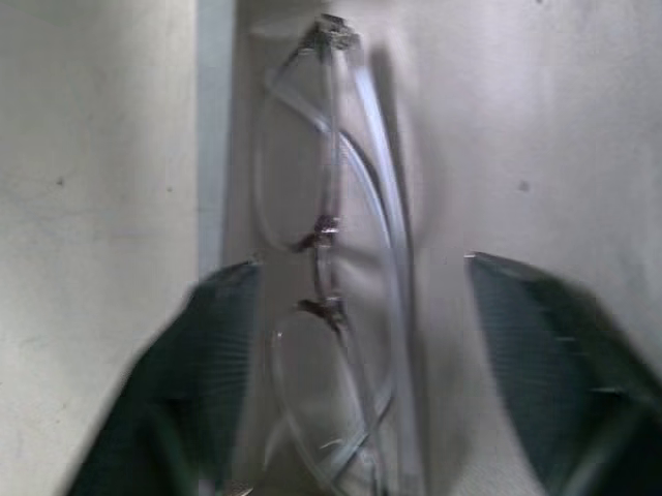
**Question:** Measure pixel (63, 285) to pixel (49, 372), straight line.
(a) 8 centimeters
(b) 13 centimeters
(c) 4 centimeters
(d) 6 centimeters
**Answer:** (c)

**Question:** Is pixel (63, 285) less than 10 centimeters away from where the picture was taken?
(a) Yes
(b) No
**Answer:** (b)

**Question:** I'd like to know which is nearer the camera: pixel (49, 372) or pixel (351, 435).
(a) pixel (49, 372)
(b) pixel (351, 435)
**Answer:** (b)

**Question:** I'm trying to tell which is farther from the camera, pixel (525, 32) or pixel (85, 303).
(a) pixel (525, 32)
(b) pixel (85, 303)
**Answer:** (b)

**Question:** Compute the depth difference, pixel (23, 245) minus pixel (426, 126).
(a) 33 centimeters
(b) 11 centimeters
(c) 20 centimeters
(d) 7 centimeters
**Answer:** (d)

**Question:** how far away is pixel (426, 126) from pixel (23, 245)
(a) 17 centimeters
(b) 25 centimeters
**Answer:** (a)

